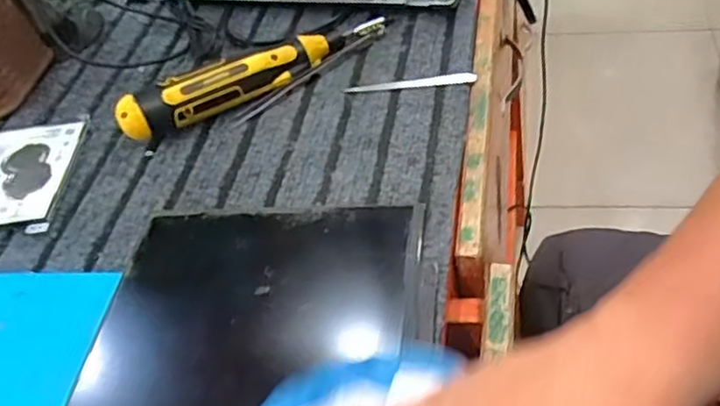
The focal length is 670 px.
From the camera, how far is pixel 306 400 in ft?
1.176

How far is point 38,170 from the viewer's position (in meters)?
0.522

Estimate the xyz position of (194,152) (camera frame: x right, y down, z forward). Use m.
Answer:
(-0.119, -0.038, 0.514)

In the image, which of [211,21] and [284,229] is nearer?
[284,229]

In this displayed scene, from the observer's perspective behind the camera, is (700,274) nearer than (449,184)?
Yes

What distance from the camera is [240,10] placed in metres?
0.618

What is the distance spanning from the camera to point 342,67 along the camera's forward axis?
546mm

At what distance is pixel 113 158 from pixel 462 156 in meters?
0.259

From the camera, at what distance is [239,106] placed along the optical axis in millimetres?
533

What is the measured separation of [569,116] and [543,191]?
24.6 cm

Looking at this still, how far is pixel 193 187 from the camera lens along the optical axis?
0.489 m

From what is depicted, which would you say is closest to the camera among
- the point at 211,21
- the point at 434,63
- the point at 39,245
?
the point at 39,245

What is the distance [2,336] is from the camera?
43.8 centimetres

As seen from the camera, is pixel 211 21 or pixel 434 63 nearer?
pixel 434 63

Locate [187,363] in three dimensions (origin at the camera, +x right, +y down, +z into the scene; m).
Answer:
(-0.092, 0.087, 0.392)

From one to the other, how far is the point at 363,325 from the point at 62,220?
237 mm

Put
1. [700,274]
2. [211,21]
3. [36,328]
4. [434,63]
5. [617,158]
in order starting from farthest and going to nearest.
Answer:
[617,158]
[211,21]
[434,63]
[36,328]
[700,274]

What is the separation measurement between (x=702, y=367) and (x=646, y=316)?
0.103 ft

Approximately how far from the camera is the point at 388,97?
0.511 metres

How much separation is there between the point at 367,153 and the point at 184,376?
0.609 ft

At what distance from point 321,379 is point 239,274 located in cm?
9.7

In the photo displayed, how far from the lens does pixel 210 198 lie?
478mm

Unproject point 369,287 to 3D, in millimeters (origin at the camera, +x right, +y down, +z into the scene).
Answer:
(7, 49, 397)
